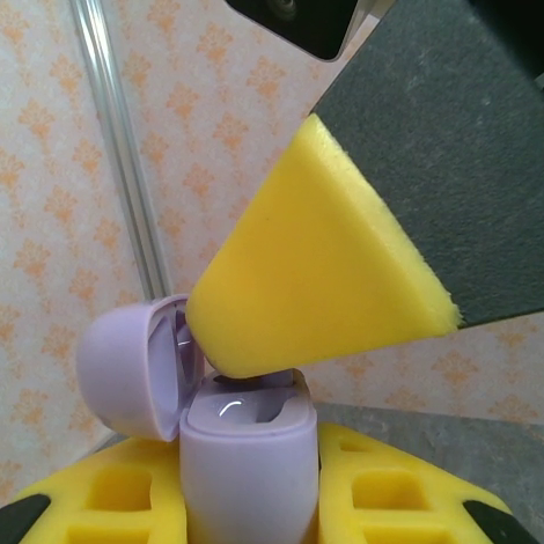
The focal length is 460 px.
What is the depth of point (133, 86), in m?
0.72
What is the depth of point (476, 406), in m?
0.63
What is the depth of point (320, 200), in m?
0.06
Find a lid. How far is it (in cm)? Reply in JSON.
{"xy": [140, 359], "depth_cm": 6.0}
